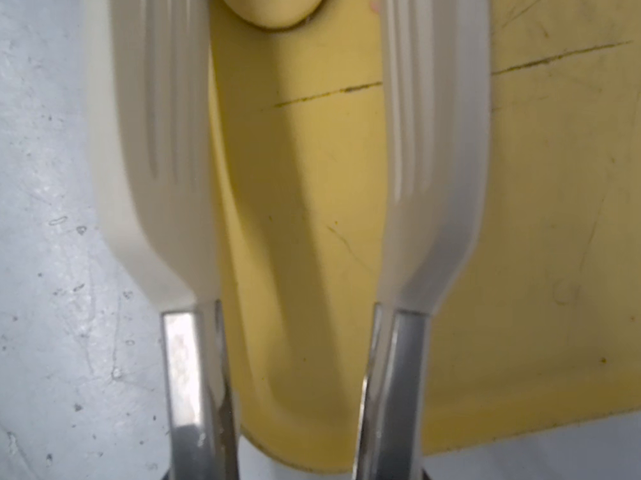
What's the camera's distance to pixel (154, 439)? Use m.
0.129 m.

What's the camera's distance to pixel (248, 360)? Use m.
0.127 m.

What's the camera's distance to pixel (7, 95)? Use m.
0.108 m.

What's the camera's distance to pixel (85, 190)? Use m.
0.115 m.

